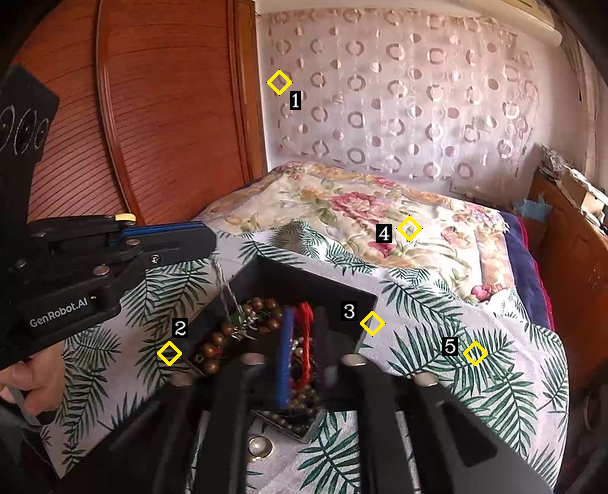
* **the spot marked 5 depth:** 18.3 centimeters
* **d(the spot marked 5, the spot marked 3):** 12.5 centimeters
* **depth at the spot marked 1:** 168.4 centimeters
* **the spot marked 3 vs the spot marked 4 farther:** the spot marked 4
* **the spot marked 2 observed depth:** 21.0 centimeters
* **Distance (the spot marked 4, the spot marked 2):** 90.3 centimeters
